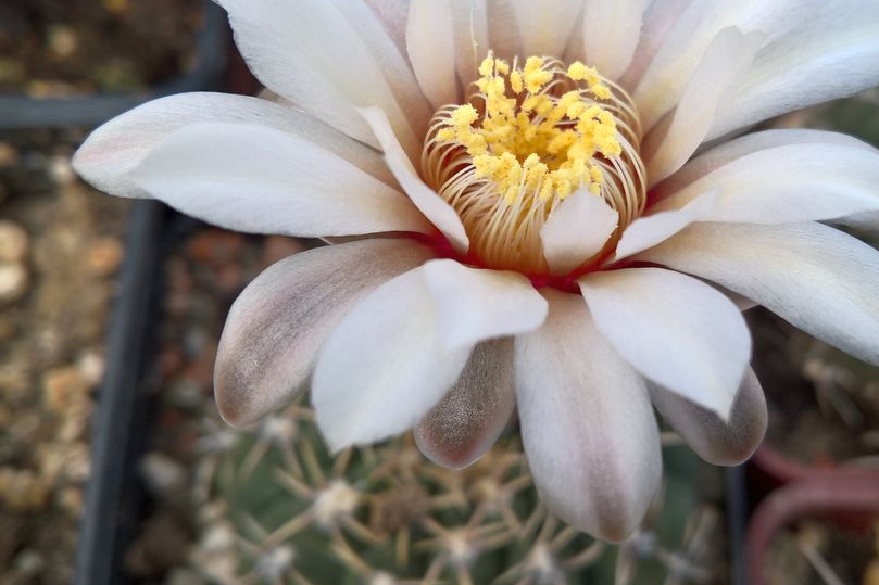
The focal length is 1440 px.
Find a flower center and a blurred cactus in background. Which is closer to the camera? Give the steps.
Flower center: at (531, 154), depth ≈ 11.6 cm
Blurred cactus in background: at (430, 569), depth ≈ 13.9 cm
Comparison: 11.6 < 13.9
Closer to the camera: flower center
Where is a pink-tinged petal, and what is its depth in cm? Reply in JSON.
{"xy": [201, 110], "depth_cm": 10.4}
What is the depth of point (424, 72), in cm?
11.3
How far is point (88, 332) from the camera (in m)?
0.190
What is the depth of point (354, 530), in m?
0.137
